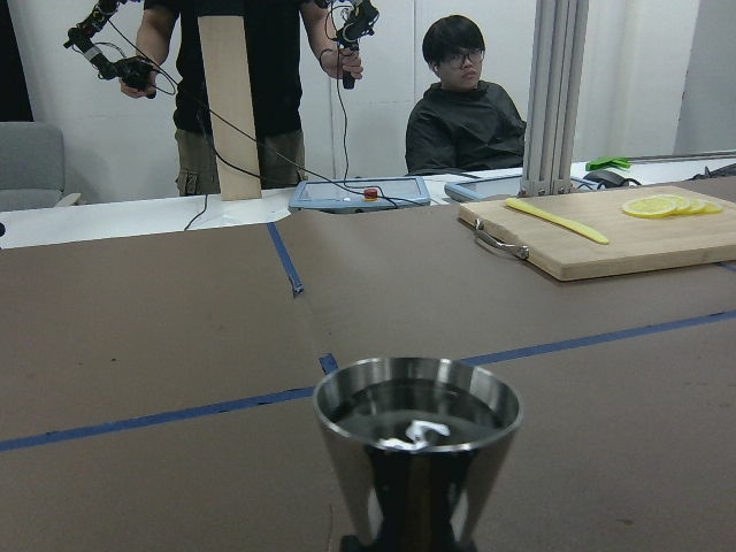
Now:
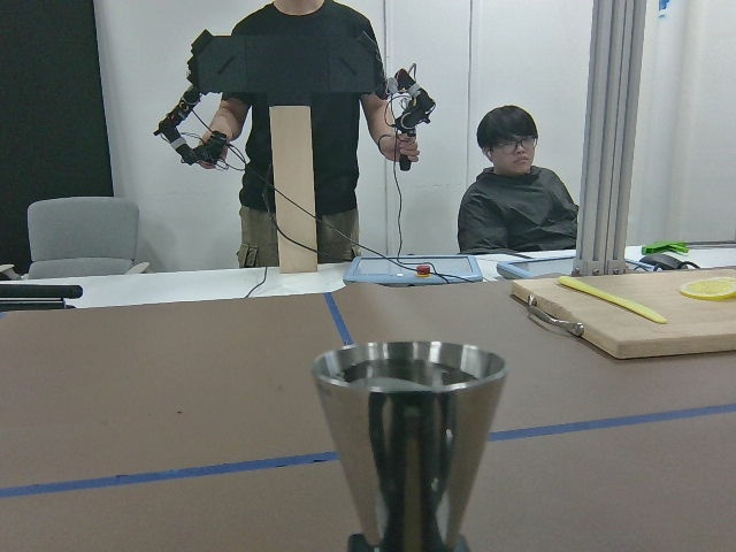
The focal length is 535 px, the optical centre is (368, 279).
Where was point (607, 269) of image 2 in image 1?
[553, 189]
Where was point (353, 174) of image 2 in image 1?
[296, 91]
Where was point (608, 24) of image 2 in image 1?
out of view
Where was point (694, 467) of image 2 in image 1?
[632, 388]
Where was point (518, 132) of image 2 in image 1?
[464, 45]
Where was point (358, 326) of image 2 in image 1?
[304, 259]
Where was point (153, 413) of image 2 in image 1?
[85, 362]
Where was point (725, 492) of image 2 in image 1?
[660, 411]
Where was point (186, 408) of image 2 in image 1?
[121, 355]
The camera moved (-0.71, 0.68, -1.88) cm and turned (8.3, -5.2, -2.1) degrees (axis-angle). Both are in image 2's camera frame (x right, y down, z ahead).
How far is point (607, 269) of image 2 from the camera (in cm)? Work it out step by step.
Same point in image 1: (553, 189)
Lens distortion: small
Corrected for the turn = (553, 189) rotated by (-8.3, 5.2, 2.1) degrees = (608, 273)
Parallax in y = 273 − 269 = 4 px, too small to triangulate
Depth ≈ 76.2 cm
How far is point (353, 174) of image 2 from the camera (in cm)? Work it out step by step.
Same point in image 1: (296, 91)
Lens distortion: small
Corrected for the turn = (296, 91) rotated by (-8.3, 5.2, 2.1) degrees = (352, 174)
Parallax in x = 352 − 353 = -1 px, too small to triangulate
Depth ≈ 171.6 cm
